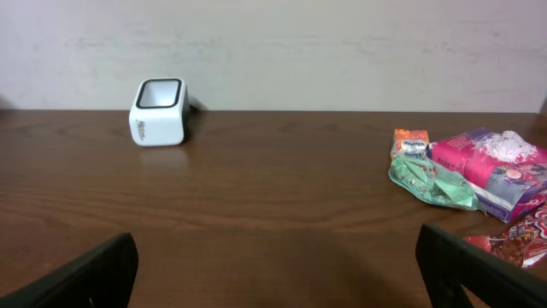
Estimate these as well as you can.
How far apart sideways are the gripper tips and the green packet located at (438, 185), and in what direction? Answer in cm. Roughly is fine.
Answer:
right 20
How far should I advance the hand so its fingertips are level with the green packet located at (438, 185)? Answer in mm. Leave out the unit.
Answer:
210
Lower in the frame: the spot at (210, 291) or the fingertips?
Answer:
the spot at (210, 291)
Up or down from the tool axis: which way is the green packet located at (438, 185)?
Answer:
down
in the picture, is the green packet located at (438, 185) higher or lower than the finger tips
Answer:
higher
